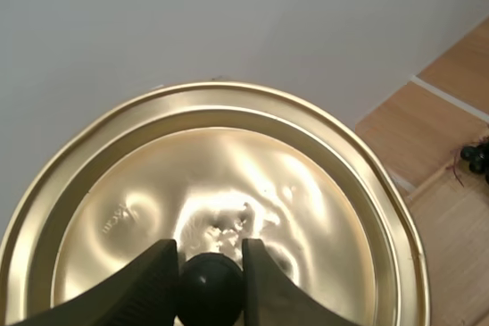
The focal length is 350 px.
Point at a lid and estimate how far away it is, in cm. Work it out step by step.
Location: (210, 165)
Edge pixels: (25, 195), (418, 240)
Apparent size = √((418 - 25)² + (240 - 195)²) = 396 px
Physical size ≈ 15.4 cm
Distance = focal length · physical size / apparent size = 350 · 15.4 / 396 = 13.6 cm
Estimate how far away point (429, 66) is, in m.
0.63
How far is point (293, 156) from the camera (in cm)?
15.0
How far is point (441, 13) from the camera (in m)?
0.49
